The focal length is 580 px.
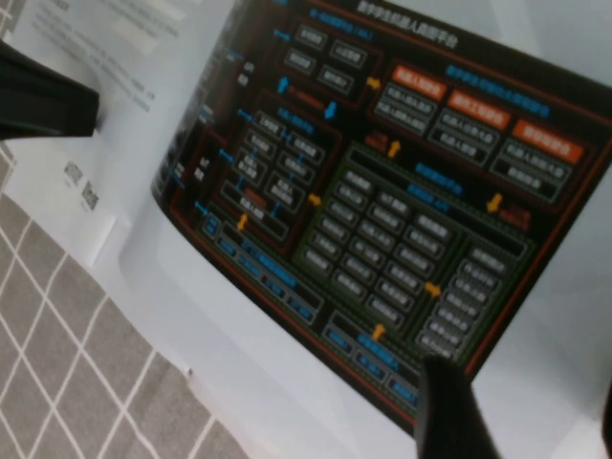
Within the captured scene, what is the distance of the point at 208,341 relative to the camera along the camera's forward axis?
0.769 feet

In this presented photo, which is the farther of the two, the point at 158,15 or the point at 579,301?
the point at 158,15

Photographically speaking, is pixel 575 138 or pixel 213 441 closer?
pixel 575 138

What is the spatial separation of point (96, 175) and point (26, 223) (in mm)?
93

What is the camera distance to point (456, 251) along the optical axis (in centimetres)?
16.4

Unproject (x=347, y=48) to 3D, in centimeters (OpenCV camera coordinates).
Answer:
(1.4, -6.3, 18.9)

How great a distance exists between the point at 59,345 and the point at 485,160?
0.248 metres

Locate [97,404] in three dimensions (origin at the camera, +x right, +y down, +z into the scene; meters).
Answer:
(-0.101, 0.080, 0.287)

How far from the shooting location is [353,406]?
19.4cm

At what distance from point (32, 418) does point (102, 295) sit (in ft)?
0.295

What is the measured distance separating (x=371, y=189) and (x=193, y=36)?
4.61 inches

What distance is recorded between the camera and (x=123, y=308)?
27.2 cm

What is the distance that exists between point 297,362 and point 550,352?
0.293 feet

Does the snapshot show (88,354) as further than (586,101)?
Yes

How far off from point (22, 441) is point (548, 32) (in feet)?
1.067

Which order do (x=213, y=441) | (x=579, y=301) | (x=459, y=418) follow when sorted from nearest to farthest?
1. (x=459, y=418)
2. (x=579, y=301)
3. (x=213, y=441)

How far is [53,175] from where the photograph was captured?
0.309 meters

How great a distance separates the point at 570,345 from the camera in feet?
0.476

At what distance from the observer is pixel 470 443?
8.3 centimetres

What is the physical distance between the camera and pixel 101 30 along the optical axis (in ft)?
0.883

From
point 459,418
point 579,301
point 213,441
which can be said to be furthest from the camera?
point 213,441

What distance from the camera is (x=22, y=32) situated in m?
0.313

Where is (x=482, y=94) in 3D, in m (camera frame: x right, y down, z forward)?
(0.050, -0.042, 0.164)
